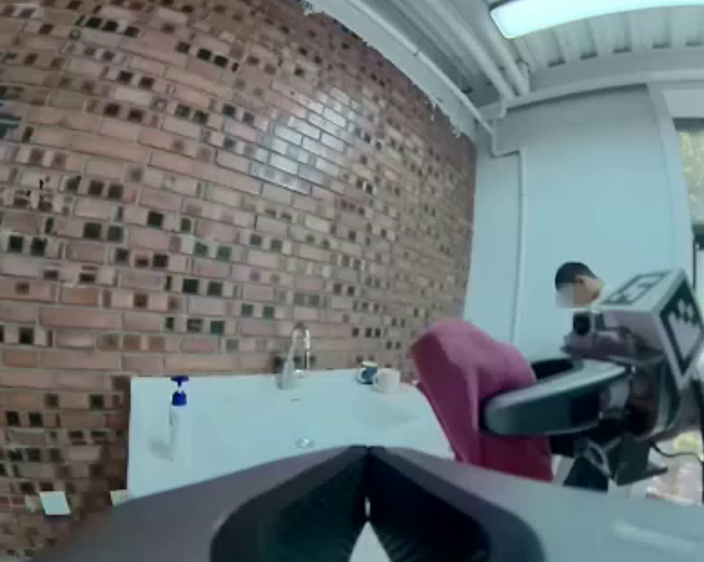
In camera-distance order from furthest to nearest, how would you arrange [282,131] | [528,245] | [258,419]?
[528,245] > [282,131] > [258,419]

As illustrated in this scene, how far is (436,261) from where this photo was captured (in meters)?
1.656

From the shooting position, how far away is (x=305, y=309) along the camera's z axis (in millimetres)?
1068

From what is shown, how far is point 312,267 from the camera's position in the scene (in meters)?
1.092

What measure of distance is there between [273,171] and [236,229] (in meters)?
0.262

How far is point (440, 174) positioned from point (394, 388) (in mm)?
1364

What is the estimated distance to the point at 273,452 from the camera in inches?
22.15

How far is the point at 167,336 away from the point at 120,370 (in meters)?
0.177

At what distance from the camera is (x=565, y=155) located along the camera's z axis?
1.569 m

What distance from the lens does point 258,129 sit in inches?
36.85

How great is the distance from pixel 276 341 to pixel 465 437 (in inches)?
36.20

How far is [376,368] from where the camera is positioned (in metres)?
1.170

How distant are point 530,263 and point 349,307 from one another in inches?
50.57

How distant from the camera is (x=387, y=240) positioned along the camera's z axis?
1371mm

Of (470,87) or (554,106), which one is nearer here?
(554,106)

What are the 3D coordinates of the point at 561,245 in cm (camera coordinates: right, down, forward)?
(134.1, -26.3, 150.5)

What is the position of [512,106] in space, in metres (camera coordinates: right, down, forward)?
(1.192, -1.375, 1.755)

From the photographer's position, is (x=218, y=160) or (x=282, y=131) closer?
(x=218, y=160)

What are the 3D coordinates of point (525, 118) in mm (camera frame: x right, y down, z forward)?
(1338, -1329, 1816)

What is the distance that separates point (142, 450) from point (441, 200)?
1851 mm

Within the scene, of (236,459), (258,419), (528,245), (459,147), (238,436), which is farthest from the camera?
(459,147)

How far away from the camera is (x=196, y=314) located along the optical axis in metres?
0.806

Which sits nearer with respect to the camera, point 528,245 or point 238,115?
point 238,115
